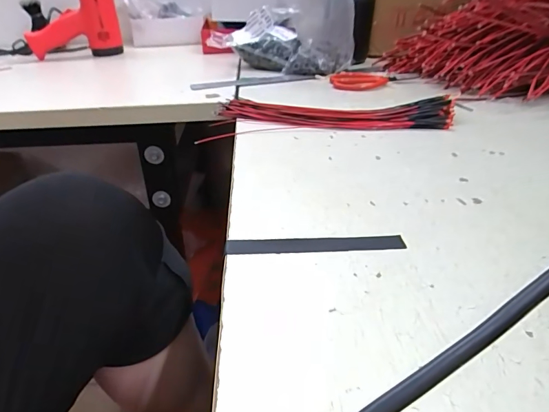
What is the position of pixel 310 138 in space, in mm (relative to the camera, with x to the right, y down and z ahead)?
(37, -71, 423)

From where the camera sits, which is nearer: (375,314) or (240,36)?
(375,314)

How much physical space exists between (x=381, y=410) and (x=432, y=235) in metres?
0.169

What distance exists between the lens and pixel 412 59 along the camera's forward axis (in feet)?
2.118

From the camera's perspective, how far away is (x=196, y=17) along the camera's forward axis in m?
0.920

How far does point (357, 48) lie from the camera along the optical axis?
2.511 feet

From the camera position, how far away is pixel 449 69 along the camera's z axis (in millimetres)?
572

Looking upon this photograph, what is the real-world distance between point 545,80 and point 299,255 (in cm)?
44.1

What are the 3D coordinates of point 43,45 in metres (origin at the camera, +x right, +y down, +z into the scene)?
(-0.514, -0.357, 0.846)

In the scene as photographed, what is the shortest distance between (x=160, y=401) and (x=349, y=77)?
50.8cm

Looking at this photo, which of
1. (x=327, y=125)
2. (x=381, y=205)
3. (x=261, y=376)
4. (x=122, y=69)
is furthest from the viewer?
(x=122, y=69)

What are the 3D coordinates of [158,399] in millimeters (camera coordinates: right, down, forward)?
(-121, 200, 403)

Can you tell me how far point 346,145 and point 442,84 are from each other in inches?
10.45

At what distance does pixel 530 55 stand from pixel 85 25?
81.0 cm

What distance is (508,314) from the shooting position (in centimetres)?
14.4

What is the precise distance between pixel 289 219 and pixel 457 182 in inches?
5.88

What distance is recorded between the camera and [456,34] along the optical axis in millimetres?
568

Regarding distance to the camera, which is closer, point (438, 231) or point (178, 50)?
point (438, 231)

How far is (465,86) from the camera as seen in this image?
54.8cm

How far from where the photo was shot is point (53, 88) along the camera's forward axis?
0.826 meters

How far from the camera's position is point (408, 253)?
257mm

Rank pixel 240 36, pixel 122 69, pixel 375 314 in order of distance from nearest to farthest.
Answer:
pixel 375 314 → pixel 240 36 → pixel 122 69

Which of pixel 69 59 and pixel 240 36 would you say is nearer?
pixel 240 36
